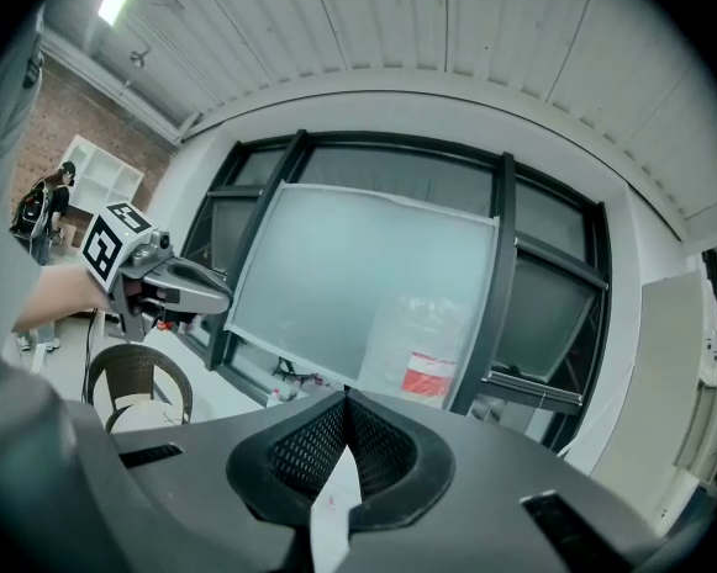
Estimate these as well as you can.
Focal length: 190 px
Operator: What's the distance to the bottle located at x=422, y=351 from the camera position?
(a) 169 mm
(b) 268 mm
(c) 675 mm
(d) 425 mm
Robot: (d)
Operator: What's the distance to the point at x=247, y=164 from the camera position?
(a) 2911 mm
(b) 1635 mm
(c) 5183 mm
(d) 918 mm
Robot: (b)
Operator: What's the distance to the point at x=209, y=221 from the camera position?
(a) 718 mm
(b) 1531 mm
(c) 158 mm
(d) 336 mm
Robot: (b)
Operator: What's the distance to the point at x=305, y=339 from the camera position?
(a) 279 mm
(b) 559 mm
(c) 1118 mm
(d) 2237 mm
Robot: (c)
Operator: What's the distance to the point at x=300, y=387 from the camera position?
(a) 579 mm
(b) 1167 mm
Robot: (b)
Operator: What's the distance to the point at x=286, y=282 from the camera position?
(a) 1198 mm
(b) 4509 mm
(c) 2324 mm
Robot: (a)
